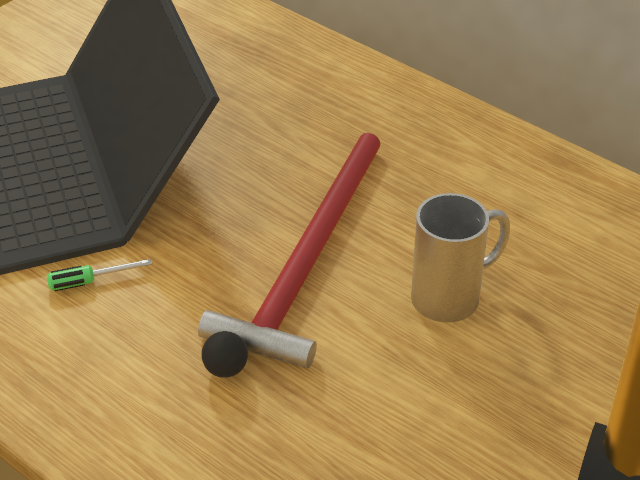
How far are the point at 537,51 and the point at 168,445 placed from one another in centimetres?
84.8

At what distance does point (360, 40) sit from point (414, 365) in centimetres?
85.6

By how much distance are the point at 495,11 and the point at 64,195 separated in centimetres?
68.5

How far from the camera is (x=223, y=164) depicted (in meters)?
1.382

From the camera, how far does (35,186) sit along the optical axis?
4.382 feet

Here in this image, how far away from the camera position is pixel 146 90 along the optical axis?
1.310 metres

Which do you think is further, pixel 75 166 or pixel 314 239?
pixel 75 166

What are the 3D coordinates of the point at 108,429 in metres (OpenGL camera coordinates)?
(-0.189, -0.169, -1.114)

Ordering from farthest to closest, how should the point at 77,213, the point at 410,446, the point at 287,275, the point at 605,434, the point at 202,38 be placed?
1. the point at 202,38
2. the point at 77,213
3. the point at 287,275
4. the point at 410,446
5. the point at 605,434

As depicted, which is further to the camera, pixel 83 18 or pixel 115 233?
pixel 83 18

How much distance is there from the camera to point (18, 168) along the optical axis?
135.9cm

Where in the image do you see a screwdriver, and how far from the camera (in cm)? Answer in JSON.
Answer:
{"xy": [85, 274], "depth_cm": 123.3}

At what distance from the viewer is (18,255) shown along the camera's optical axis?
1260mm

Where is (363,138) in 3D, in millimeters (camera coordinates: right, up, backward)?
(48, 112, -1375)

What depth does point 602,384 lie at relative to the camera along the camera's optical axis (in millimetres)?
1151

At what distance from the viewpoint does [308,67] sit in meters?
1.515

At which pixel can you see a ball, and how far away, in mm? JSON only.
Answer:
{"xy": [224, 354], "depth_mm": 1128}

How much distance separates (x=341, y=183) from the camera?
51.93 inches

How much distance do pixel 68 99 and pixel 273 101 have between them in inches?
9.36
